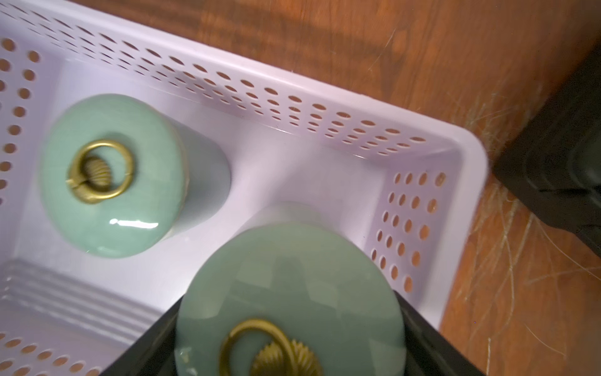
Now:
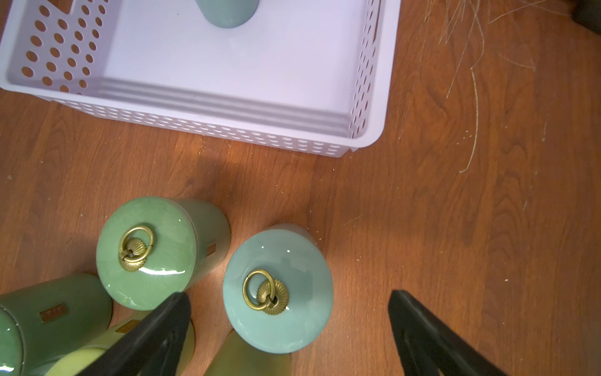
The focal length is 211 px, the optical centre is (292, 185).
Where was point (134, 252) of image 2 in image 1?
moved
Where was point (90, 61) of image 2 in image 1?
out of view
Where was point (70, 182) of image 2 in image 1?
out of view
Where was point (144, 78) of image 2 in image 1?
[67, 274]
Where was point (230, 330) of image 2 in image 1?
out of view
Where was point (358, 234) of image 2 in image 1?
out of view
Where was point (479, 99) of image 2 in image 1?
out of view
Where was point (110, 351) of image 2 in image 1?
on the gripper
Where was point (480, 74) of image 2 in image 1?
[497, 349]
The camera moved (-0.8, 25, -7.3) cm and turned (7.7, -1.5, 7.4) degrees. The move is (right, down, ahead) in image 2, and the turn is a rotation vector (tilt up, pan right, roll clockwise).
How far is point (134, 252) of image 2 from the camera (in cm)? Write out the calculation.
Same point in image 1: it moved, so can't triangulate
Depth ≈ 14.8 cm
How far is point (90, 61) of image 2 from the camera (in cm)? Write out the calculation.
Same point in image 1: out of view, so can't triangulate
Depth ≈ 24.9 cm
